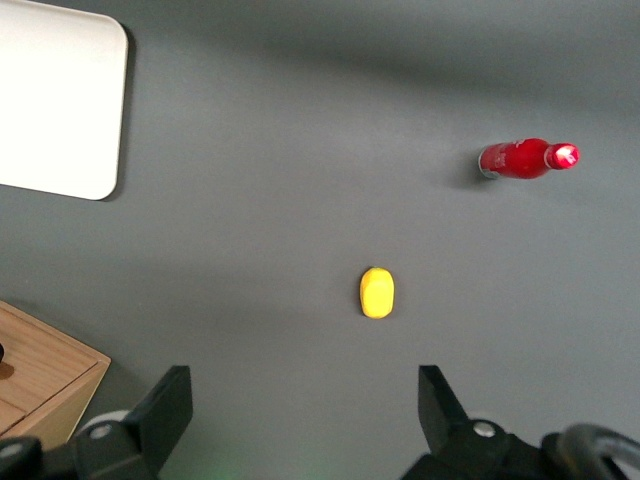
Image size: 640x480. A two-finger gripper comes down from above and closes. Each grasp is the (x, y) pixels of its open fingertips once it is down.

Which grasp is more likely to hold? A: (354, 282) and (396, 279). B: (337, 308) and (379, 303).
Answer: A

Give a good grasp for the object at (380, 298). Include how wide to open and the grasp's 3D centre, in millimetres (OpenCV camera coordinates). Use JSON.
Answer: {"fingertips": [[353, 290], [397, 290]], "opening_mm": 69, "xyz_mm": [80, 79, 608]}

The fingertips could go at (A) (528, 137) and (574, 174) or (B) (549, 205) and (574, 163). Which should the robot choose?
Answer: A

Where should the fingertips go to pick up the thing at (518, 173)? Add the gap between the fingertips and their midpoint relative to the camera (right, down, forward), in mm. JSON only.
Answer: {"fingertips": [[546, 135], [546, 179]], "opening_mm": 49, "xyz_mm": [252, -94, 435]}

